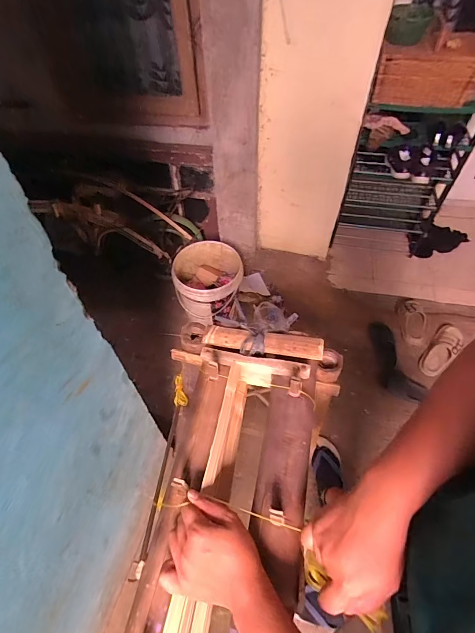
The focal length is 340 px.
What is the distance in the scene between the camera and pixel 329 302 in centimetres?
184.0

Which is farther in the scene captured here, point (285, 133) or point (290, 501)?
point (285, 133)

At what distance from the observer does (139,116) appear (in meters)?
1.404

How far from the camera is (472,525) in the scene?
315mm

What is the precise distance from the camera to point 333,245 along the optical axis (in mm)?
1994

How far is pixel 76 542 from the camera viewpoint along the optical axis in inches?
31.71

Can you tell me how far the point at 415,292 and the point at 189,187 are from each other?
50.82 inches

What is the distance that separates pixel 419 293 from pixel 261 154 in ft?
3.570

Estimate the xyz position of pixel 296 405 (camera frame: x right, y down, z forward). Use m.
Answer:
(0.094, 0.142, 0.562)

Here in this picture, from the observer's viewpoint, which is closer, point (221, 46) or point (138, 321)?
point (221, 46)

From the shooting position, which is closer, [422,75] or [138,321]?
[422,75]

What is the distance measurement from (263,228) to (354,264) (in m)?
0.592

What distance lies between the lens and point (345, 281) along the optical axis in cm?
191.6

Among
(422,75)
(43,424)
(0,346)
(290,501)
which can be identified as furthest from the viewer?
(422,75)

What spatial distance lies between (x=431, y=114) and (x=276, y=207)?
0.813 meters

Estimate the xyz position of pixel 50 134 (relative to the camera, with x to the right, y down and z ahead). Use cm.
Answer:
(-83.4, -81.3, 144.9)

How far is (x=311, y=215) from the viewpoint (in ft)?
5.893

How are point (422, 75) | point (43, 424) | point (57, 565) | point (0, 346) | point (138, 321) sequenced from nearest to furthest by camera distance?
1. point (0, 346)
2. point (43, 424)
3. point (57, 565)
4. point (422, 75)
5. point (138, 321)

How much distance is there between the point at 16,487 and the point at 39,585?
32.5 cm

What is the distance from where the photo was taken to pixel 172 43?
1.311 m

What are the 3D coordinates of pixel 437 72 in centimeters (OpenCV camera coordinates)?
(80.1, -98.9, 140.4)

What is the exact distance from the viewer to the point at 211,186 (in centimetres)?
160.5

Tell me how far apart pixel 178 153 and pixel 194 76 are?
0.303 metres
